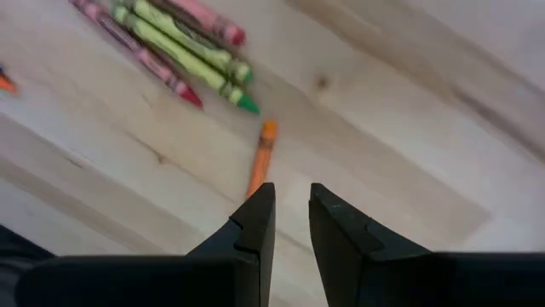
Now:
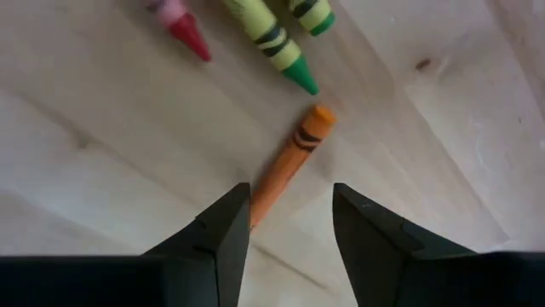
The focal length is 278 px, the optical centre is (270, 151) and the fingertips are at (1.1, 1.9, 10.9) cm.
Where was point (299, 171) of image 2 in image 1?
[270, 163]
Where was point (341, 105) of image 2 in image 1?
[280, 118]
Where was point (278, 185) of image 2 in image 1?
[262, 174]
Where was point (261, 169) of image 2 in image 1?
[250, 167]
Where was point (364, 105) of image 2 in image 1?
[295, 116]
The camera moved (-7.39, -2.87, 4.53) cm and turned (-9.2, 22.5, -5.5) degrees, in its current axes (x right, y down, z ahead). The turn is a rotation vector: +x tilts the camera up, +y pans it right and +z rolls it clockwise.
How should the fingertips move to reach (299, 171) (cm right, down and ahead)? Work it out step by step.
Same point in image 1: (270, 163)
Lens distortion: small
Without the rotation = (270, 163) rotated by (9.2, -22.5, 5.5) degrees = (155, 111)
Parallax in x = 155 - 299 = -144 px
Pixels from centre = 155 - 270 = -115 px
Depth = (focal length * move right - pixels from centre * move ahead) / parallax = (278 * (-7.39) - (-115) * 4.53) / (-144) = (-2054.42 - (-520.95)) / (-144) = -1533.47 / (-144) = 10.6 cm
Right of the camera = (x - centre x) * depth / focal length = (299 - 270) * 10.6 / 278 = 1.1 cm
Down from the camera = (y - centre y) * depth / focal length = (171 - 151) * 10.6 / 278 = 0.8 cm
Offset = (right, down, depth) - fingertips = (1.1, 0.8, 10.6) - (1.1, 1.9, 10.9) = (0.0, -1.1, -0.3) cm
Between the fingers? maybe
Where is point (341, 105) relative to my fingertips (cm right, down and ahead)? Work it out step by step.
Same point in image 1: (280, 118)
Lens distortion: small
Without the rotation = (280, 118) rotated by (9.2, -22.5, 5.5) degrees = (171, 63)
Parallax in x = 171 - 341 = -170 px
Pixels from centre = 171 - 270 = -99 px
Depth = (focal length * move right - pixels from centre * move ahead) / parallax = (278 * (-7.39) - (-99) * 4.53) / (-170) = (-2054.42 - (-448.47)) / (-170) = -1605.95 / (-170) = 9.4 cm
Right of the camera = (x - centre x) * depth / focal length = (341 - 270) * 9.4 / 278 = 2.4 cm
Down from the camera = (y - centre y) * depth / focal length = (105 - 151) * 9.4 / 278 = -1.6 cm
Offset = (right, down, depth) - fingertips = (2.4, -1.6, 9.4) - (1.1, 1.9, 10.9) = (1.3, -3.5, -1.5) cm
Between the fingers? no
